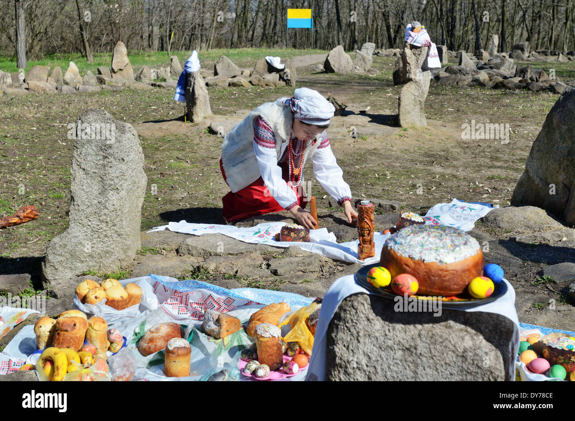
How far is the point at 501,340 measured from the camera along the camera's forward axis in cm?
214

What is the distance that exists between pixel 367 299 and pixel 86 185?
2.82 meters

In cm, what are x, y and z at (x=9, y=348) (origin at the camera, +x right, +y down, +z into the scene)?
(-174, 86, 330)

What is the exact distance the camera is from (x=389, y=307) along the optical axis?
220 centimetres

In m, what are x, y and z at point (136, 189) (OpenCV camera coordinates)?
(-1.28, -0.18, 4.46)

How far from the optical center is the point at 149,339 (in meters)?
3.18

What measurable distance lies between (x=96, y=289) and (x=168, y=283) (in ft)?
1.67

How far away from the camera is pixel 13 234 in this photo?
5.61m

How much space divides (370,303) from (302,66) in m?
19.4

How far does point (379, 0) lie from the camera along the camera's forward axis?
124 ft

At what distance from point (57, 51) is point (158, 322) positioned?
23826mm

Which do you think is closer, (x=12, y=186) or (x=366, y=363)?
(x=366, y=363)

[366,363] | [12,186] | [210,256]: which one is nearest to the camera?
[366,363]

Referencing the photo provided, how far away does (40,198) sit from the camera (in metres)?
6.82

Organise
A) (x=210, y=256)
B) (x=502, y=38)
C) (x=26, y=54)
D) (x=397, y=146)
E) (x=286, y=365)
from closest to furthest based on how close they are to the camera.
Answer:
(x=286, y=365) < (x=210, y=256) < (x=397, y=146) < (x=26, y=54) < (x=502, y=38)

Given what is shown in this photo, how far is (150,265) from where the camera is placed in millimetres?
4543

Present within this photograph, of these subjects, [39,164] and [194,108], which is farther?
[194,108]

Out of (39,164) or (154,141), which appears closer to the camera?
(39,164)

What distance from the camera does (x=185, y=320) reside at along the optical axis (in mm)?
3568

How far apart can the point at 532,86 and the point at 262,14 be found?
31.6 m

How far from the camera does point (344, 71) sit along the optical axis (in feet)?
62.9

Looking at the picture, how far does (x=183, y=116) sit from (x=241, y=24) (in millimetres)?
30457

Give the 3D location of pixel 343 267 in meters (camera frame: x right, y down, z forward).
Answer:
(0.47, 0.48, 4.46)
